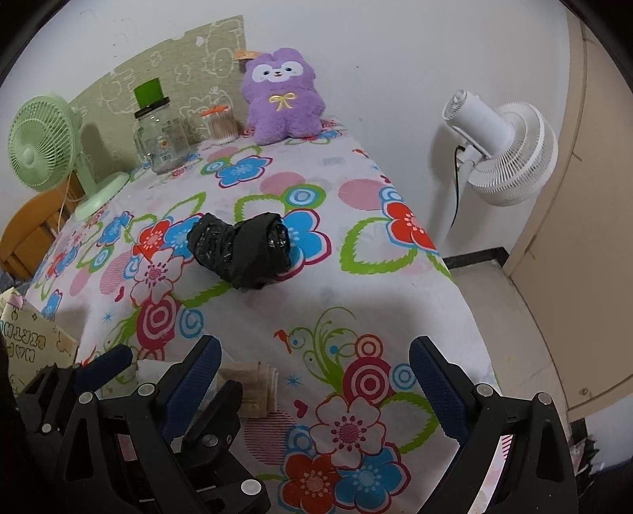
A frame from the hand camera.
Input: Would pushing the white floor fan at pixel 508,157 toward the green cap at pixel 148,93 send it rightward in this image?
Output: no
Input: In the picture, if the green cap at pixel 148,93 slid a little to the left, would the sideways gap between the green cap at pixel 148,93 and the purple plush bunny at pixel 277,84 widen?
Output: yes
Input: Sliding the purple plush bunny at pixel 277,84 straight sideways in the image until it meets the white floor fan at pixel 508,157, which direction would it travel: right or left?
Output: right
